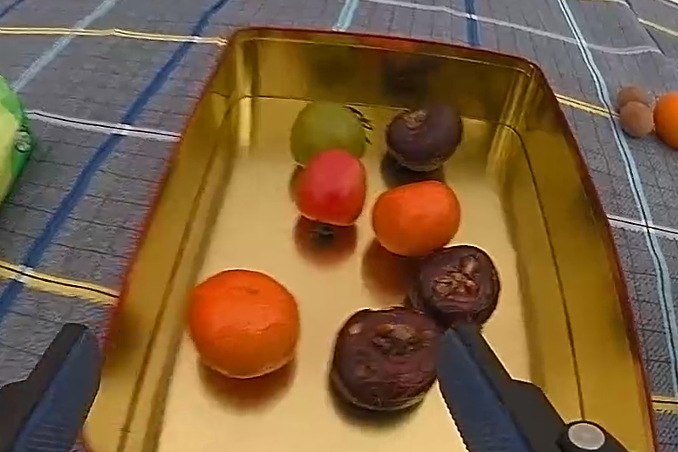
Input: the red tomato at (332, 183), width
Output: 3.1 centimetres
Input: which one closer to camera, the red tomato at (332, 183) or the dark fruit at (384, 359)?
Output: the dark fruit
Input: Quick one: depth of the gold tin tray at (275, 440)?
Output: 17.6 centimetres
